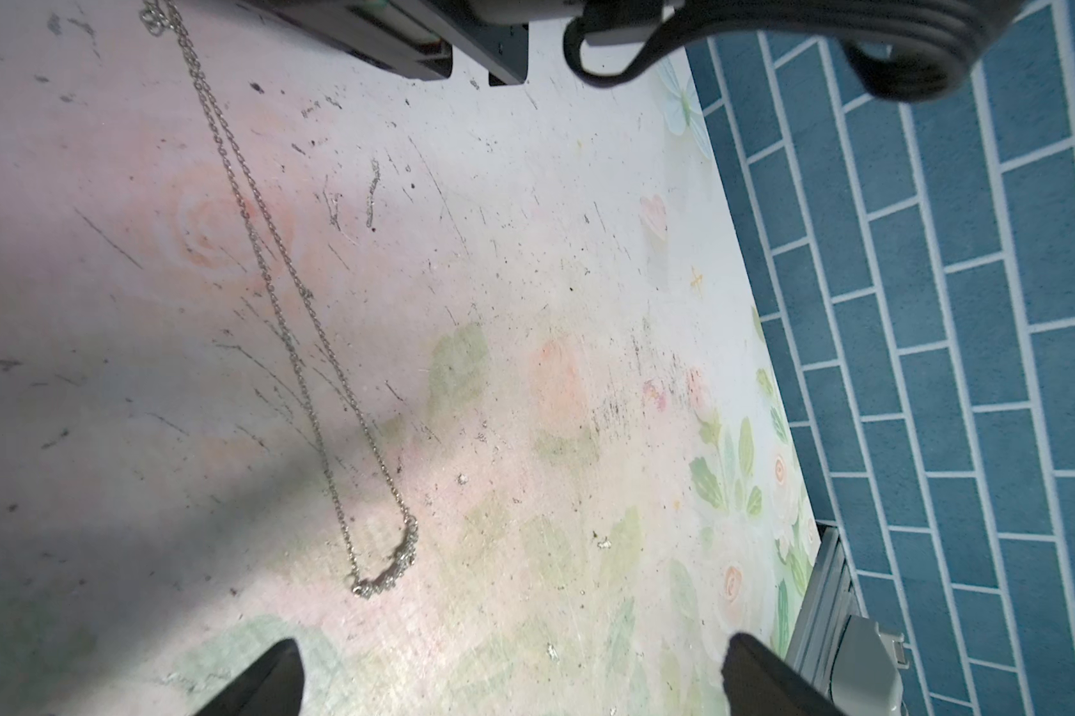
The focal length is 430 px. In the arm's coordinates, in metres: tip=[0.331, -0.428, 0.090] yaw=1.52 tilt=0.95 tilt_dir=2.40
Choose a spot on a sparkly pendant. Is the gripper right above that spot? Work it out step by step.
Sparkly pendant: pixel (407, 554)
Where the gripper would land: (371, 590)
Error right in the picture ≈ 0.013 m
Error up in the picture ≈ 0.010 m
Picture right, in the arm's axes = (cos(yaw), sin(yaw)) = (cos(1.52), sin(1.52)) = (0.051, 0.999)
Picture up, in the arm's axes = (-sin(yaw), cos(yaw)) = (-0.999, 0.051)
Move = error right × picture right + error up × picture up = 0.013 × (0.051, 0.999) + 0.010 × (-0.999, 0.051) = (-0.009, 0.013) m
Target = tip + move = (0.331, -0.428) + (-0.009, 0.013) = (0.322, -0.415) m
Length of the move = √((-0.009)² + 0.013²) = 0.016 m
Lined up (within 0.02 m)? 0.016 < 0.02, so yes
